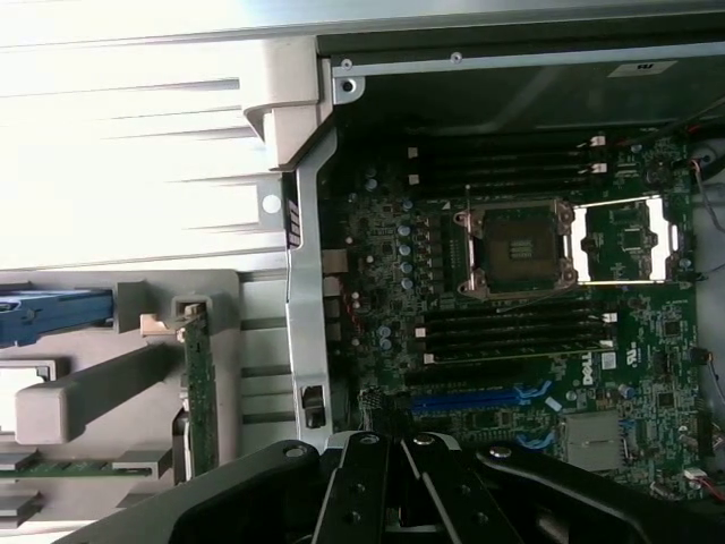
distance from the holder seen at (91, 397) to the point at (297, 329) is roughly 14cm
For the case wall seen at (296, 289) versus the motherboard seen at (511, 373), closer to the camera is the case wall.
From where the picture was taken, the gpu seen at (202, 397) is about 31cm away.
